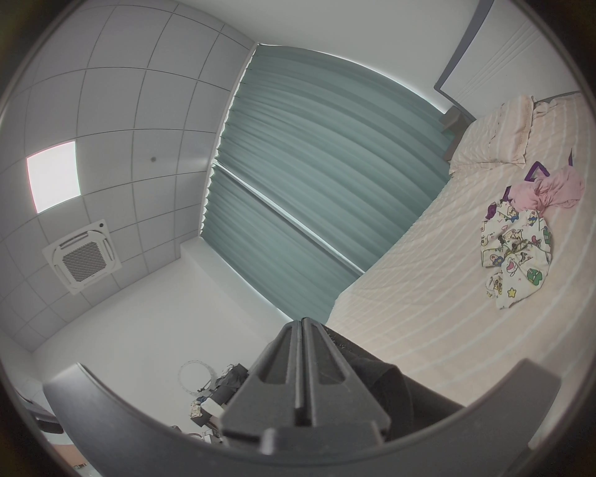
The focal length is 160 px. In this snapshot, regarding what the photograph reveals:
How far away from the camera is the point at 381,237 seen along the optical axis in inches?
61.10

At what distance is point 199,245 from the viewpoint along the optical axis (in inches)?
111.27

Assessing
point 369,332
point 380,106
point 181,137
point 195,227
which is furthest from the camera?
point 195,227

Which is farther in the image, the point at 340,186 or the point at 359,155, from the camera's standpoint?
the point at 340,186

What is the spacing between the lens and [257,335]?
2.410 m

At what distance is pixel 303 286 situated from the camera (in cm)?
224.7

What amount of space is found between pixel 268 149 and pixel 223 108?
3.155ft

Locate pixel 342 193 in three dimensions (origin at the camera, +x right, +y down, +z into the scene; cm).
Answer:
(45.7, -46.5, 157.5)

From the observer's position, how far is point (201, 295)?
2469 mm

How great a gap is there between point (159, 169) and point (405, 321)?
2.651m

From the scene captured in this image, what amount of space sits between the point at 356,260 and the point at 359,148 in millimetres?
1183

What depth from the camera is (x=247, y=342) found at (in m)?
2.263

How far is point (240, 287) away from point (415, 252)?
8.512 feet

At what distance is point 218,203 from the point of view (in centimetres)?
243.6

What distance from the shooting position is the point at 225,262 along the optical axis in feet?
9.328

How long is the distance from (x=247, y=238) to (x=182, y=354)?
2031mm

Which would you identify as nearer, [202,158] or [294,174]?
[294,174]

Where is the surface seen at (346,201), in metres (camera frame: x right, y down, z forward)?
(0.501, -0.382, 1.588)

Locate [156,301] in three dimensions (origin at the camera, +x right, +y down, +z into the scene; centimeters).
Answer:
(-233.5, 103.0, 202.5)

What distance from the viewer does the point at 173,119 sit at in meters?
1.265

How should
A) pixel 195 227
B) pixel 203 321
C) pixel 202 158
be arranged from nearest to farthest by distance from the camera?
pixel 202 158 → pixel 203 321 → pixel 195 227

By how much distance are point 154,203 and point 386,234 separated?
2914 mm

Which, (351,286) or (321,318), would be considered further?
(321,318)
